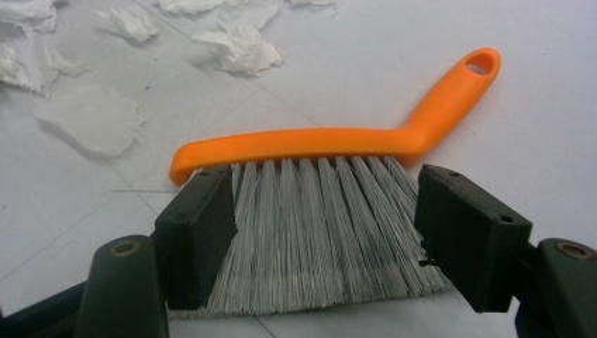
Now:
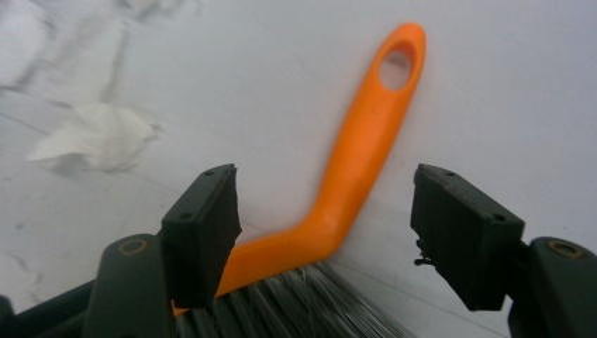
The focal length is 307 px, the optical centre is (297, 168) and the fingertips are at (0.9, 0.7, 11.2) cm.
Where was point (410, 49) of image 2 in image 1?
[489, 60]
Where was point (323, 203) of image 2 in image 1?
[415, 124]
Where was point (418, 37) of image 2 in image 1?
[496, 54]
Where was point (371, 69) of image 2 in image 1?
[459, 63]
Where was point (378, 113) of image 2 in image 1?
[463, 82]
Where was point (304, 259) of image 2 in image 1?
[398, 150]
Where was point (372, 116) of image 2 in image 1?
[458, 83]
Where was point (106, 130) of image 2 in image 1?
[254, 40]
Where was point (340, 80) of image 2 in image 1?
[430, 73]
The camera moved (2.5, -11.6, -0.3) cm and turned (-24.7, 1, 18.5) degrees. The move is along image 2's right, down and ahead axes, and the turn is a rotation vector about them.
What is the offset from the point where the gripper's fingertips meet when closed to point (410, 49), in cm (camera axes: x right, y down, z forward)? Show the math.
In image 1: (489, 60)
Lens distortion: small
Without the rotation = (489, 60) rotated by (24.7, -1, -18.5) degrees = (466, -211)
Disparity in y = -211 − 49 = -260 px
Pixels from centre = -211 − 168 = -379 px
Depth = (focal length × move down − pixels from centre × move ahead) / disparity = (307 × (-11.6) − (-379) × (-0.3)) / (-260) = (-3561.2 − 113.7) / (-260) = -3674.9 / (-260) = 14.1 cm
Right of the camera = (x − centre x) × depth / focal length = (410 − 297) × 14.1 / 307 = 5.2 cm
Down from the camera = (y − centre y) × depth / focal length = (49 − 168) × 14.1 / 307 = -5.5 cm
From the fingertips = (right, down, depth) − fingertips = (5.2, -5.5, 14.1) − (0.9, 0.7, 11.2) = (4.3, -6.2, 2.9) cm
If I closed now, would that point be between the fingertips? no
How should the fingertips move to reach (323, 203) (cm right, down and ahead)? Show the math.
In image 1: (415, 124)
Lens distortion: small
Without the rotation = (415, 124) rotated by (24.7, -1, -18.5) degrees = (385, -73)
Disparity in y = -73 − 203 = -276 px
Pixels from centre = -73 − 168 = -241 px
Depth = (focal length × move down − pixels from centre × move ahead) / disparity = (307 × (-11.6) − (-241) × (-0.3)) / (-276) = (-3561.2 − 72.3) / (-276) = -3633.5 / (-276) = 13.2 cm
Right of the camera = (x − centre x) × depth / focal length = (323 − 297) × 13.2 / 307 = 1.1 cm
Down from the camera = (y − centre y) × depth / focal length = (203 − 168) × 13.2 / 307 = 1.5 cm
From the fingertips = (right, down, depth) − fingertips = (1.1, 1.5, 13.2) − (0.9, 0.7, 11.2) = (0.2, 0.8, 2.0) cm
If I closed now, would that point be between the fingertips? no
